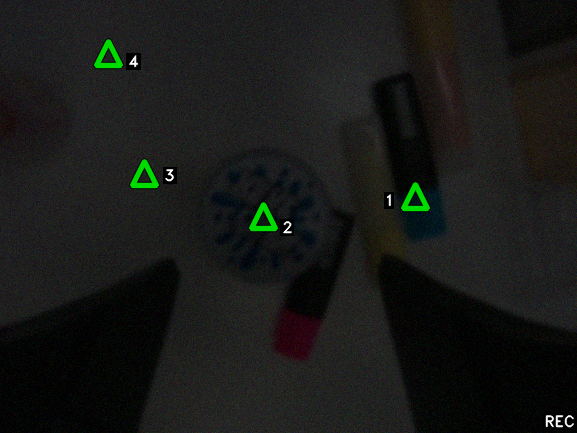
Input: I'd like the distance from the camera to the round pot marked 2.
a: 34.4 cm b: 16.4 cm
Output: b
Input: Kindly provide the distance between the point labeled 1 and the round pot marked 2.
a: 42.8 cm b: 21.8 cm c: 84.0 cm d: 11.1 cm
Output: d
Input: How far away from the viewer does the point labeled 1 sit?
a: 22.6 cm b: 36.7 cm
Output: a
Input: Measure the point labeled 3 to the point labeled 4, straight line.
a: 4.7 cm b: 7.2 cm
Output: b
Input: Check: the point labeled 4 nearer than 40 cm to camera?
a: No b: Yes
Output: b
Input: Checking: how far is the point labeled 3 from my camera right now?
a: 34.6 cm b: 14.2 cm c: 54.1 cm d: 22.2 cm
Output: d
